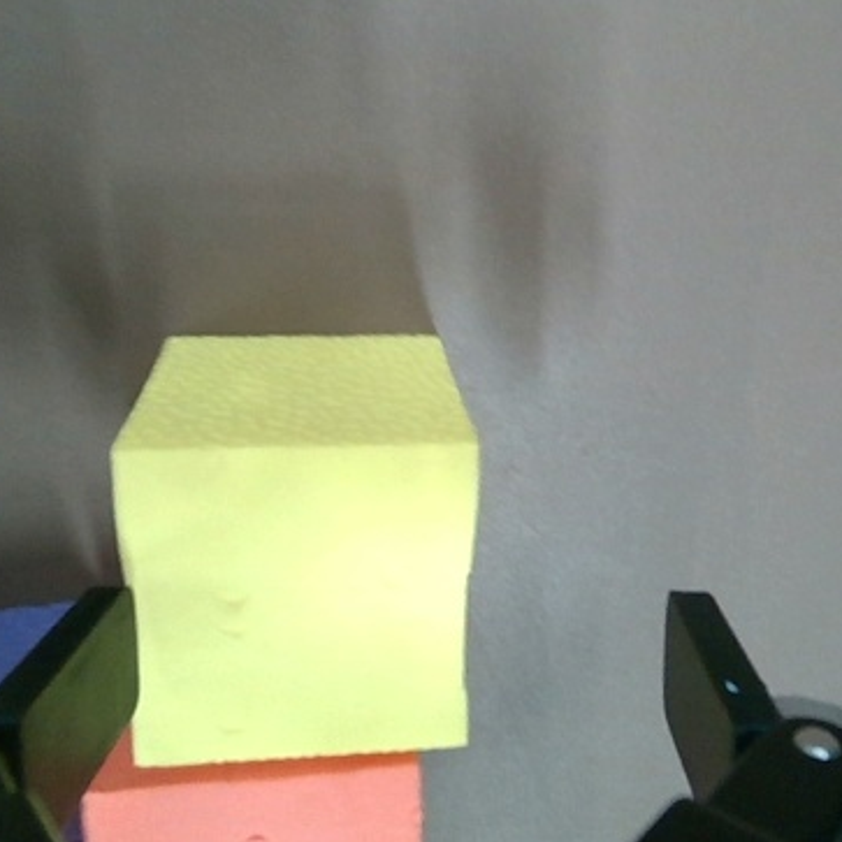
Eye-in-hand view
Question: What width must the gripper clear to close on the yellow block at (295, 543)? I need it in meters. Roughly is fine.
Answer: About 0.06 m.

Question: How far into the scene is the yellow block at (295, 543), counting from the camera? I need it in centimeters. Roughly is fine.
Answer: I'd estimate 15 cm.

